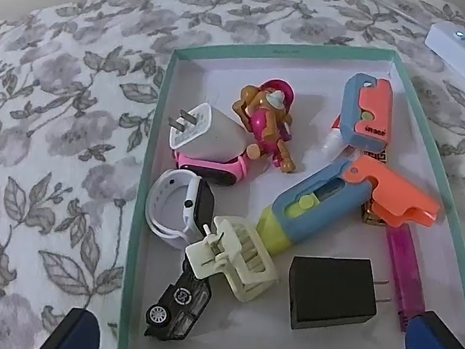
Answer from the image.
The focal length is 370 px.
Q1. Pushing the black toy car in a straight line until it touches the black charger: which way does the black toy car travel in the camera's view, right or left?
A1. right

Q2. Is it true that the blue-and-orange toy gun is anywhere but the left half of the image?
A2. yes

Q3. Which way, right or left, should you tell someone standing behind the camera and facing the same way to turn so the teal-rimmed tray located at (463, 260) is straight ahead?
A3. right

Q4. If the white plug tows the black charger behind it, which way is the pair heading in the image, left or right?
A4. left

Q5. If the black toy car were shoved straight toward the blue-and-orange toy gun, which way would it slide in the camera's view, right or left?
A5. right

